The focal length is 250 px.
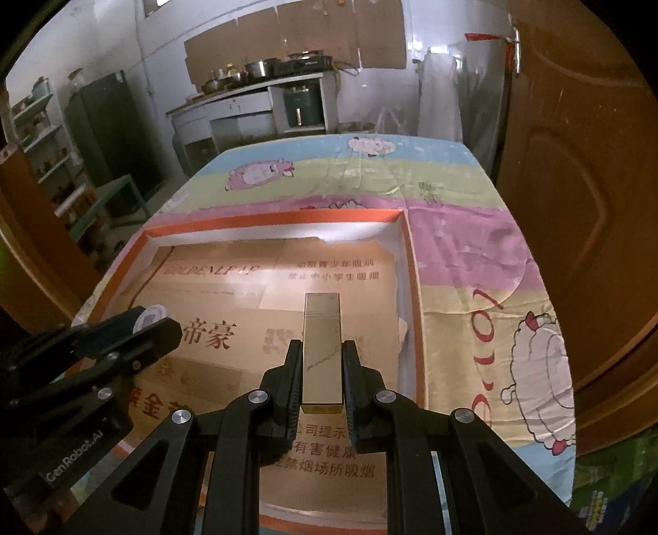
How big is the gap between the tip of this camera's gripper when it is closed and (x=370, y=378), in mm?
40

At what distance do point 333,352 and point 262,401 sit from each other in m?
0.042

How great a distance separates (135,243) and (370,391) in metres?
0.302

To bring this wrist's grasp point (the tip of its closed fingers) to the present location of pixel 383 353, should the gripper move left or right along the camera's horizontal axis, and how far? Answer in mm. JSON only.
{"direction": "right", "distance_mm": 37}

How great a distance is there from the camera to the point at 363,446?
6.6 centimetres

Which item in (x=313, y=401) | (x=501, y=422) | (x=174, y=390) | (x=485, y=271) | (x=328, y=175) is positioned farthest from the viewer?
(x=328, y=175)

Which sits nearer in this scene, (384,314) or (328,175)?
(384,314)

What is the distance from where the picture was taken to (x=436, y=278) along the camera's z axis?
0.195 meters

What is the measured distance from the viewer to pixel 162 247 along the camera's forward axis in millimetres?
274

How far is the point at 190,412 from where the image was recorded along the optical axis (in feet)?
0.219

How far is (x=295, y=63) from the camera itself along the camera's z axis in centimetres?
104.1

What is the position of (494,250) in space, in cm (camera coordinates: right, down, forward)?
(16.7, -3.1, 20.8)

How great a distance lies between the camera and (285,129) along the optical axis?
1.453 meters

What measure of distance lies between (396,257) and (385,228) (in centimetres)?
2.9

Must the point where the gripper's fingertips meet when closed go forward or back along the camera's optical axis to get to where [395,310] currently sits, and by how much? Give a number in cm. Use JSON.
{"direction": "forward", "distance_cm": 4.4}

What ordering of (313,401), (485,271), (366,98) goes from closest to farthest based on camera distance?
(313,401) < (485,271) < (366,98)

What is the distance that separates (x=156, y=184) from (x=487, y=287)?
3.001 m

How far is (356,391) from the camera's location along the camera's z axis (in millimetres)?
82

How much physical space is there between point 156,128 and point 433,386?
3015 millimetres

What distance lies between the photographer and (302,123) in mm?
1420

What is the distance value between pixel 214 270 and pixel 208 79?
91.27 inches

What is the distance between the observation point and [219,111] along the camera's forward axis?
1.310m

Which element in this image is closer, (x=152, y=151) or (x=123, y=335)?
(x=123, y=335)

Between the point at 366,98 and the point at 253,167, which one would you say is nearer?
the point at 253,167

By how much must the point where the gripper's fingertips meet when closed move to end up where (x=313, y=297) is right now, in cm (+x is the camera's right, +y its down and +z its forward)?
(-0.7, -2.8, 0.1)

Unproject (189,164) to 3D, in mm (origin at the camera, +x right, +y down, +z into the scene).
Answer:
(-1126, -980, 1741)

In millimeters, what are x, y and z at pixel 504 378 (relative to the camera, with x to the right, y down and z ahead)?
(123, 66, 132)
